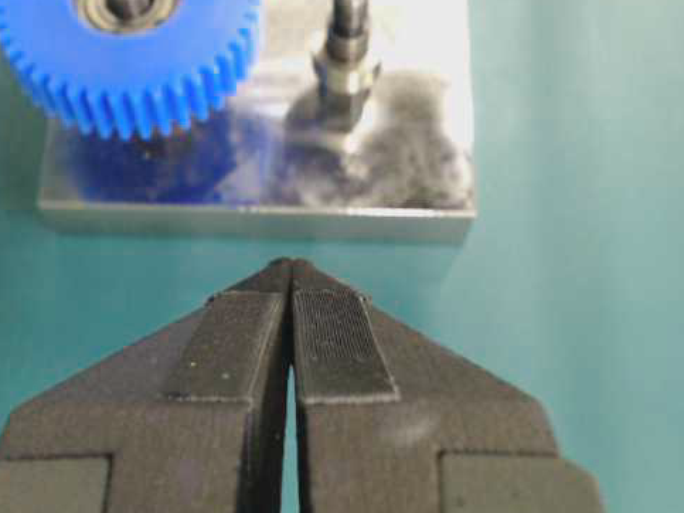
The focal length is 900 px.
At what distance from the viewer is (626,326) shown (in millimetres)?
315

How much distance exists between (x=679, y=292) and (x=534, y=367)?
0.196 ft

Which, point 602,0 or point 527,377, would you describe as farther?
point 602,0

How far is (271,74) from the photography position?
0.323 meters

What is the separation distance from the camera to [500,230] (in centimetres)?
32.7

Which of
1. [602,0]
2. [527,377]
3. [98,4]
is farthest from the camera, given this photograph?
[602,0]

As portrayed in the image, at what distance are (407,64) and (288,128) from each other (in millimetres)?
50

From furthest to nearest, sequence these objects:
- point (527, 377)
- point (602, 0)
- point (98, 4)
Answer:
point (602, 0)
point (527, 377)
point (98, 4)

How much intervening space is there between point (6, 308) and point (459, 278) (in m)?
0.159

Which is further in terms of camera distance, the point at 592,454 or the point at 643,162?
the point at 643,162

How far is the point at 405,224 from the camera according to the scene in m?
0.311

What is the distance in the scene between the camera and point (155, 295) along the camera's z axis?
1.032 feet

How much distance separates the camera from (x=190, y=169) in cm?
30.8

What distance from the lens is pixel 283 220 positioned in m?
0.309

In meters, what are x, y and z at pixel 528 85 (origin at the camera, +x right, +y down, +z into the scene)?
(0.072, -0.066, 0.351)

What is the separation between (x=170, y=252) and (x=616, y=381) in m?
0.161

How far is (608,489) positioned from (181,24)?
19.7cm

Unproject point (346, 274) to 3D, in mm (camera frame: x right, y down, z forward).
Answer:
(1, 6, 319)

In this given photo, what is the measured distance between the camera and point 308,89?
321 mm

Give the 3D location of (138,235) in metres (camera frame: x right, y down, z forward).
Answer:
(-0.073, -0.007, 0.322)

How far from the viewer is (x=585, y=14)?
0.364 metres

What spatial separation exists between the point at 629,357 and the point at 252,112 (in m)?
0.155
